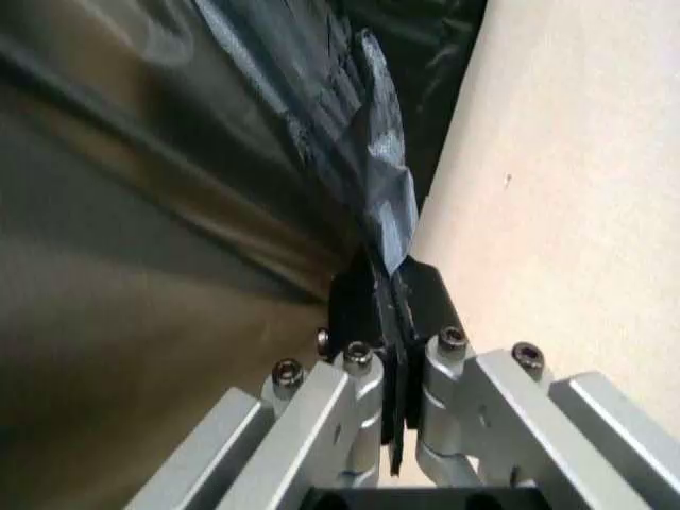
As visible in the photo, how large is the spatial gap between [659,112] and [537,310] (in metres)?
0.15

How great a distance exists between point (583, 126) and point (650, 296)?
0.12 m

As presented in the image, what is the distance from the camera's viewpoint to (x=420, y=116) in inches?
12.03

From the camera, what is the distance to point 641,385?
304 mm

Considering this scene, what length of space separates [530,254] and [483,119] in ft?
0.34

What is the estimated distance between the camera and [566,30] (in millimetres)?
285

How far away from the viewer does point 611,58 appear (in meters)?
0.28

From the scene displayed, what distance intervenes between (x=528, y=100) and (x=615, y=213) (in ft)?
0.34

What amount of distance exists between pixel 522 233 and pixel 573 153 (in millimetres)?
65

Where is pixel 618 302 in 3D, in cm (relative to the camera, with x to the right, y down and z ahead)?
(24.9, 3.0, 30.1)

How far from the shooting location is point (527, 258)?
326 mm

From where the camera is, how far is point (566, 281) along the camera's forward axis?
12.41 inches

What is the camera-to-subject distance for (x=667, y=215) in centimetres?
27.7

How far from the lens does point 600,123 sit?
11.23 inches

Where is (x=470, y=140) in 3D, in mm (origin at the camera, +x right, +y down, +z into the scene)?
(129, -83, 331)

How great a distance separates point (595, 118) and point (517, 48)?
7.8cm

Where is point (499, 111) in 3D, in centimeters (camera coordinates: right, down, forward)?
(15.1, -10.0, 31.6)

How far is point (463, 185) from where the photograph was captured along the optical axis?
340mm
